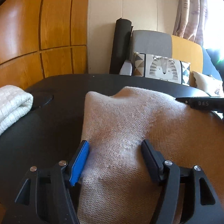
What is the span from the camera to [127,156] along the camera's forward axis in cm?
9.6

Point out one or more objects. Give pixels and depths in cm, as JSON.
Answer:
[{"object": "beige knitted garment", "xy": [133, 124], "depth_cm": 13.1}]

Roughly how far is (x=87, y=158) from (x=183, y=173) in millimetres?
90

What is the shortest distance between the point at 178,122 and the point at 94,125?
116 millimetres

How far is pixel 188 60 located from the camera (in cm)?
72.5

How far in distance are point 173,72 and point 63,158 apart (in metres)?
0.894

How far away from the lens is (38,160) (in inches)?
4.99

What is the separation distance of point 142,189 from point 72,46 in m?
1.027

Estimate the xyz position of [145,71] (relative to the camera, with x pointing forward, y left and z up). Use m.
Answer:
(0.745, -0.253, 0.310)

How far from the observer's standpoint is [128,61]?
85.6 centimetres

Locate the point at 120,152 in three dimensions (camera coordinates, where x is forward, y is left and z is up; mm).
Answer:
(99, -9, -40)

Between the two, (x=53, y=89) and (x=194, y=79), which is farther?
(x=194, y=79)

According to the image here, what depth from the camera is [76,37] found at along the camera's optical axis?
0.778 meters

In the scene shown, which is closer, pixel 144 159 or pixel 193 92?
pixel 144 159

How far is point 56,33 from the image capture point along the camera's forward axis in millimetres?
522

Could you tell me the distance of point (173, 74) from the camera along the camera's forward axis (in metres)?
0.711

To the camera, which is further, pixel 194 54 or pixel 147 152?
pixel 194 54

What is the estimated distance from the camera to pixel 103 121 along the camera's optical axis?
13.4 centimetres
